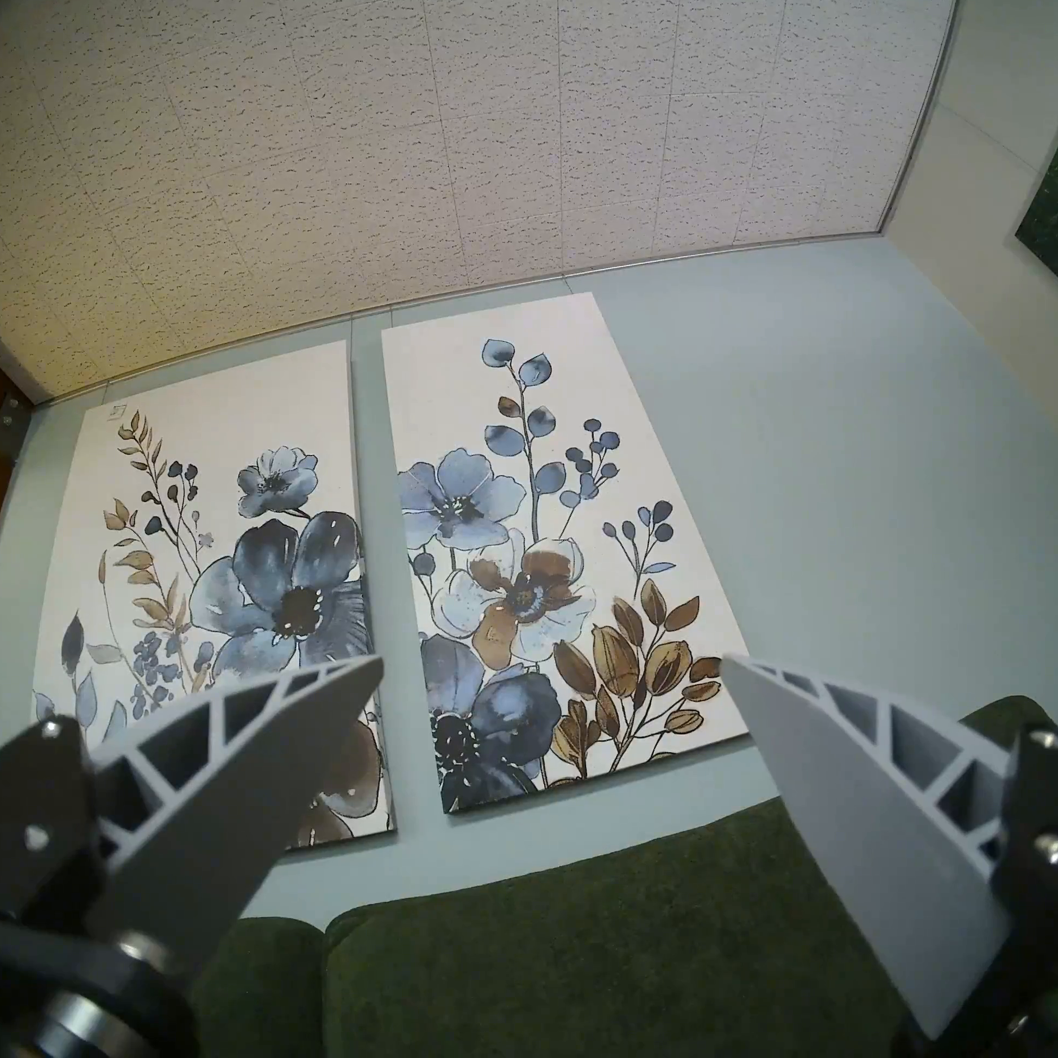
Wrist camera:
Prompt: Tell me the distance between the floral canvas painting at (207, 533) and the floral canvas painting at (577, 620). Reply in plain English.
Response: Around 0.854 m.

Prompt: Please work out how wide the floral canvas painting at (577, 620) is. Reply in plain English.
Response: 0.606 m or so.

